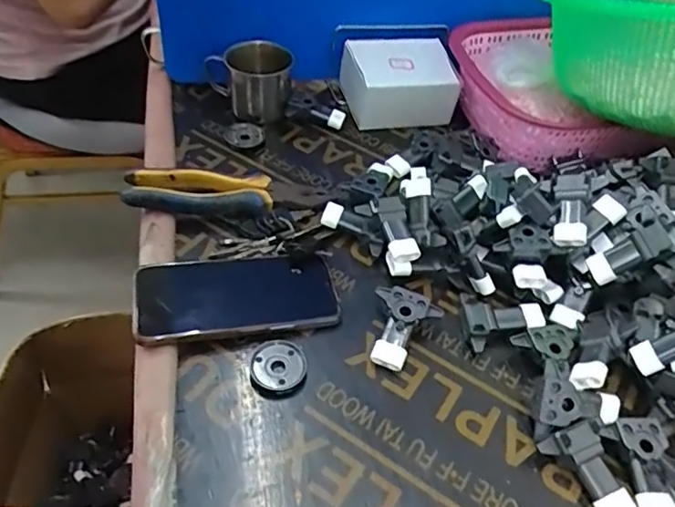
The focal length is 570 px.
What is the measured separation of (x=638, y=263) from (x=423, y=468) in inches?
9.47

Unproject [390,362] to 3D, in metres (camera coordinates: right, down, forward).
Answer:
(0.042, 0.086, 0.445)

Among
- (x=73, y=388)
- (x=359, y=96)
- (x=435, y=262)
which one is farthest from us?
(x=73, y=388)

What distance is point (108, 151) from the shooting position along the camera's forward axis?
0.99 meters

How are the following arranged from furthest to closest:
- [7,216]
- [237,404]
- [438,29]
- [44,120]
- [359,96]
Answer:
[7,216] > [44,120] > [438,29] > [359,96] > [237,404]

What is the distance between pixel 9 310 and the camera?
49.34 inches

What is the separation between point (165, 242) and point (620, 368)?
0.41m

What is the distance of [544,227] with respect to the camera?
1.594 ft

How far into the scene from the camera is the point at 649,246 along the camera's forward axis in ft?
1.47

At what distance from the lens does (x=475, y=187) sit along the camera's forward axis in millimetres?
534

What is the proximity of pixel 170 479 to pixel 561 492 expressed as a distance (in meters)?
0.27

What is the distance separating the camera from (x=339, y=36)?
66.7 centimetres

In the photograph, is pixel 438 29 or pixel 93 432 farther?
pixel 93 432

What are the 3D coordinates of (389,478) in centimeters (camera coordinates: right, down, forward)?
(3.6, 15.6, 39.2)

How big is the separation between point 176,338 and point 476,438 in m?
0.24

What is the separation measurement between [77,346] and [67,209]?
0.51m

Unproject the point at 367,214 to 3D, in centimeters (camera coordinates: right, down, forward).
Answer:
(2.7, -3.6, 52.1)

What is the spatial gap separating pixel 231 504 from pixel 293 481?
0.04 metres

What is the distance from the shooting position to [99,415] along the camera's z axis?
0.82 metres

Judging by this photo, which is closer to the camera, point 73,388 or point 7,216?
point 73,388

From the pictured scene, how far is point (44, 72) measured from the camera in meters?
0.84

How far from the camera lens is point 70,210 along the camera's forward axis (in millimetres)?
1125
